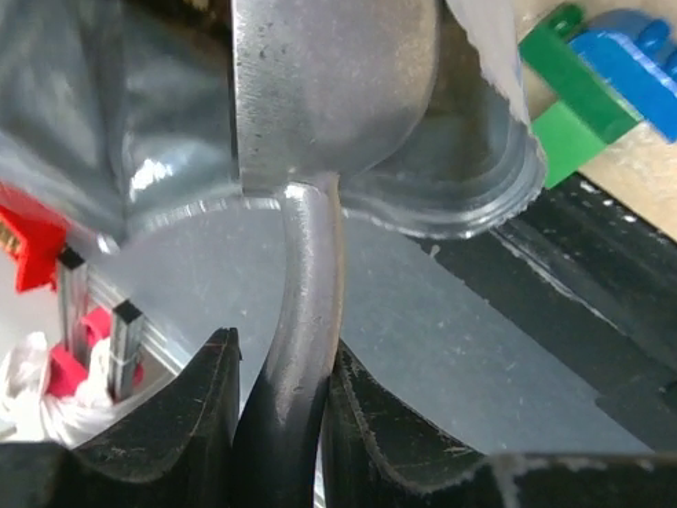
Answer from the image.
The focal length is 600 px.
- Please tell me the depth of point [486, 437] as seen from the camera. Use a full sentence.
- The image puts point [486, 437] at a depth of 20 in.
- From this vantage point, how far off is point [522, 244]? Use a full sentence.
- The depth of point [522, 244] is 15 in.
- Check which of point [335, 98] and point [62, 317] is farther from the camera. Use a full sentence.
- In this photo, of point [335, 98] and point [62, 317], the more distant one is point [62, 317].
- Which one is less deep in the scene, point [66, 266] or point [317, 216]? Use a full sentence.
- Of point [66, 266] and point [317, 216], the one in front from the camera's view is point [317, 216].
